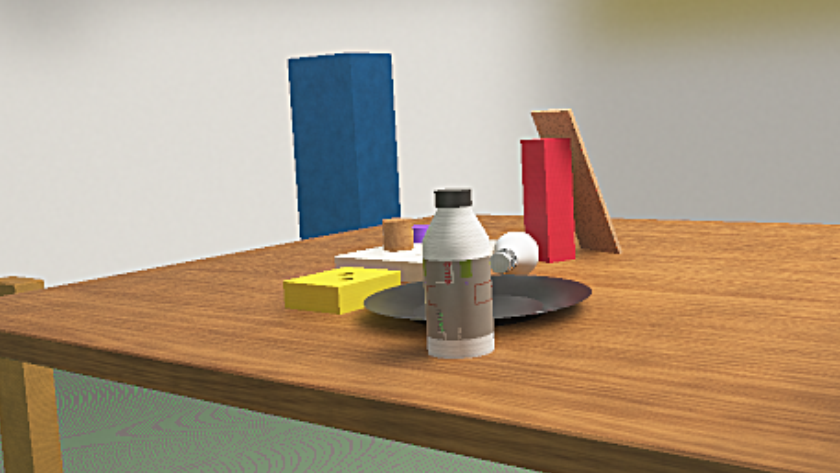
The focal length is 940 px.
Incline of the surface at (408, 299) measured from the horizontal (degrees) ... 17
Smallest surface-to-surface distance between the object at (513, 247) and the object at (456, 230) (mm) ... 243
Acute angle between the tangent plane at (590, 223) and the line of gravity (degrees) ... 22
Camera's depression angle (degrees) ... 7
